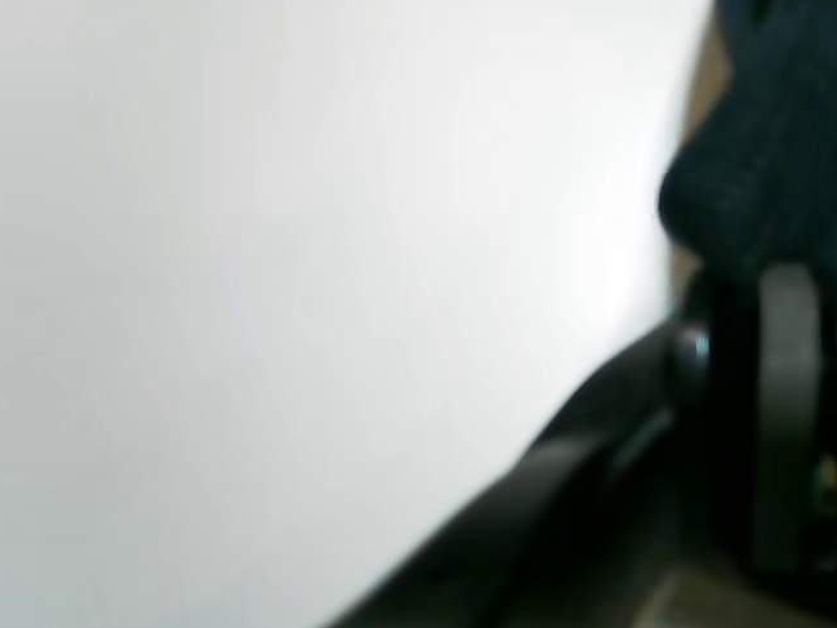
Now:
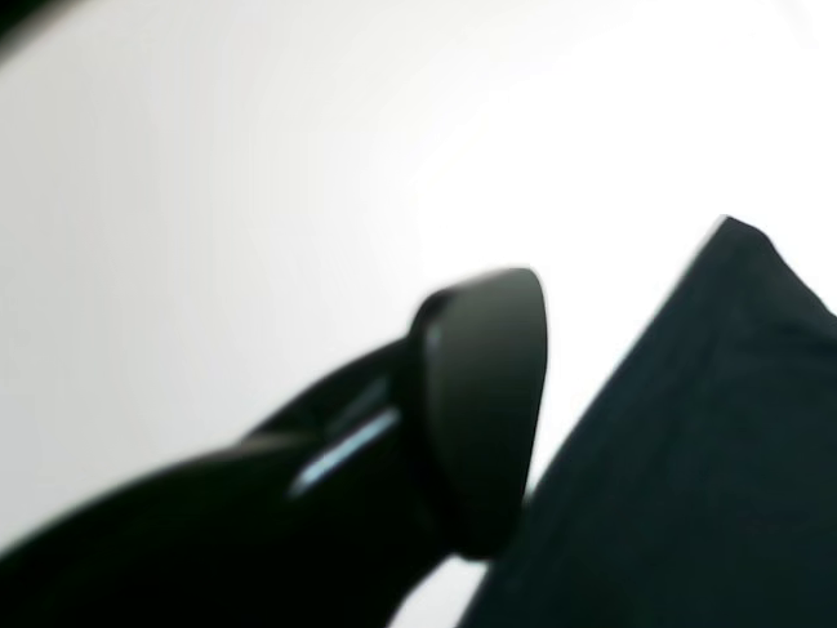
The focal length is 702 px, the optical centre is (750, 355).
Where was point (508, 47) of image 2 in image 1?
out of view
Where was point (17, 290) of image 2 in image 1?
out of view
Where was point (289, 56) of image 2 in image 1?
out of view
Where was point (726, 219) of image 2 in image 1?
out of view
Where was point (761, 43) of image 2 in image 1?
out of view
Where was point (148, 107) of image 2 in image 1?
out of view
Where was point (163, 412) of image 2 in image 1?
out of view
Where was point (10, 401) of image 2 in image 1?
out of view
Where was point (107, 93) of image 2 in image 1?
out of view
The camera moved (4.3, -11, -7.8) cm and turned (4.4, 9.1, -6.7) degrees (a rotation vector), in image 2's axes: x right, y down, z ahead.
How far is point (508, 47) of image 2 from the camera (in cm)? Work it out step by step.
Same point in image 1: out of view, so can't triangulate
Depth by eye ≈ 31.7 cm
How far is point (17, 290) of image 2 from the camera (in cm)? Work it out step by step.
Same point in image 1: out of view, so can't triangulate
Depth by eye ≈ 22.0 cm
